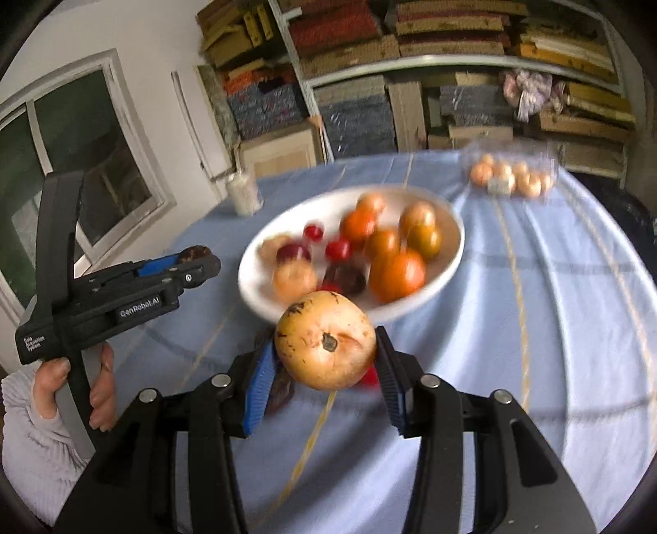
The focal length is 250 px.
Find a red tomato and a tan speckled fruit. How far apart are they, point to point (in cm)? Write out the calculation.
Red tomato: pixel (338, 249), depth ~ 27.4 cm
Tan speckled fruit: pixel (325, 341), depth ~ 10.1 cm
Gap across the image ~ 5.4 cm
Depth gap = 27.4 - 10.1 = 17.3 cm
Distance = sqrt(gap across the image**2 + depth gap**2) = sqrt(5.4**2 + 17.3**2) = 18.1 cm
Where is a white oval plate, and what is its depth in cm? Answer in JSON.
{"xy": [327, 208], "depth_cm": 38.1}
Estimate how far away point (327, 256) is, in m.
0.28
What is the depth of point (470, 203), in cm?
33.0
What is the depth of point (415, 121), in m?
1.11
